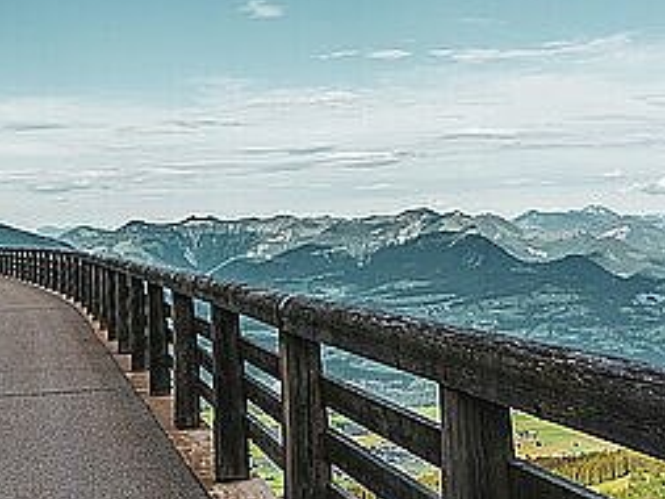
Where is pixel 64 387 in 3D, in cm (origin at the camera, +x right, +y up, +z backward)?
(-301, -155, -1515)

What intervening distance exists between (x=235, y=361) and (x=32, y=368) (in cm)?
913

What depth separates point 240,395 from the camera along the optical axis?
8.97 metres

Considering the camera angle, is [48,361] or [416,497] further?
[48,361]

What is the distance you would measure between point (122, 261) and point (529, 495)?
14.7m

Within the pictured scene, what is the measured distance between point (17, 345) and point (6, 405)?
759cm

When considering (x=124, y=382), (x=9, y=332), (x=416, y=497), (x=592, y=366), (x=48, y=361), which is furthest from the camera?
(x=9, y=332)

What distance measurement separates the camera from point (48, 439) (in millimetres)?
11340

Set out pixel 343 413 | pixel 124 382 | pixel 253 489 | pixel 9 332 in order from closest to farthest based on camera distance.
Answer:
pixel 343 413, pixel 253 489, pixel 124 382, pixel 9 332

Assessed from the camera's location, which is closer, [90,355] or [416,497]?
[416,497]

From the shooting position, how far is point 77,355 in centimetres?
1897

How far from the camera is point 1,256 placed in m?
56.8

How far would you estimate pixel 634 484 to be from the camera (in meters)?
5.73

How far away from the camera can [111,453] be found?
34.8 ft

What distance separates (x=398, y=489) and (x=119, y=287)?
560 inches

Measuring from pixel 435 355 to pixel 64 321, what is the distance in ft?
74.2

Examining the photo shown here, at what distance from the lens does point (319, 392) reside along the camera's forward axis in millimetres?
6550

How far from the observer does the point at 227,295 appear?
28.1 ft

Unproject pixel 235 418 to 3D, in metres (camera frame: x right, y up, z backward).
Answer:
(-0.65, -1.13, -9.07)

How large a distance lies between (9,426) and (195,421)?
1.84m

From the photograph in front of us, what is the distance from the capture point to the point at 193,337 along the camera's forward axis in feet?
37.6

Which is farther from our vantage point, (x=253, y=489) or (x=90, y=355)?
(x=90, y=355)

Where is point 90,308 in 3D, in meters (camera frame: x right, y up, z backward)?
(-4.93, -1.21, -27.52)
